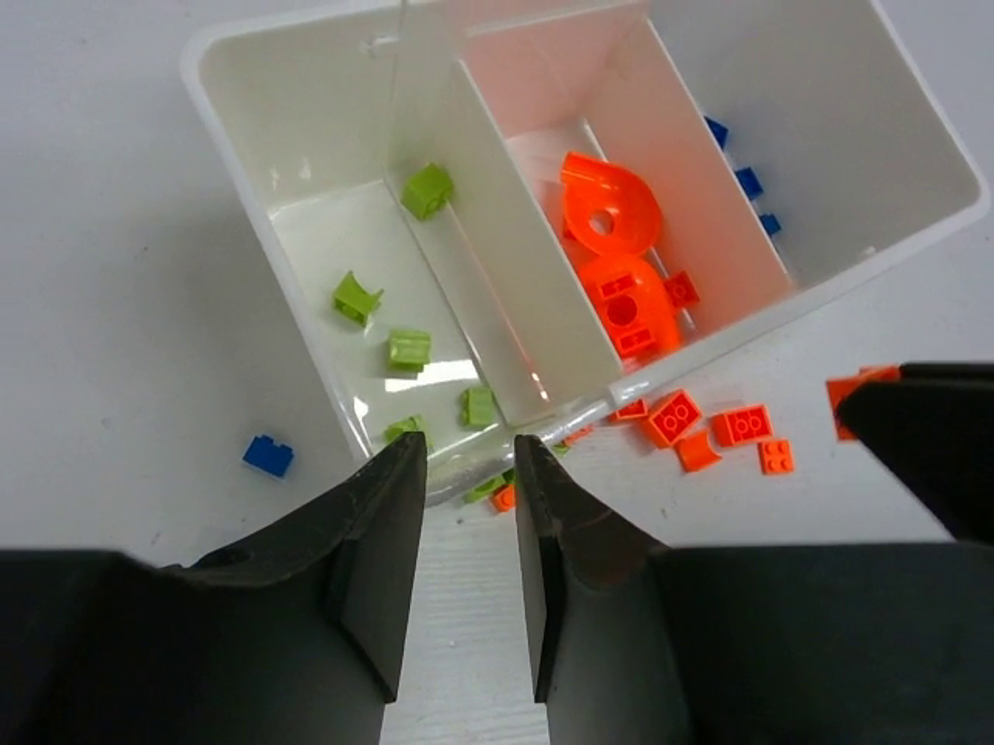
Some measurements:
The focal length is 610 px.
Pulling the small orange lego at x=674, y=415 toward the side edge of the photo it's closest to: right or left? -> right
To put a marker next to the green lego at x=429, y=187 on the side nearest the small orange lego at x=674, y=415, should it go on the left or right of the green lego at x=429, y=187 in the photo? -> right
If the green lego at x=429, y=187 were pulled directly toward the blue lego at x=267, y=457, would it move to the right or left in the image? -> left
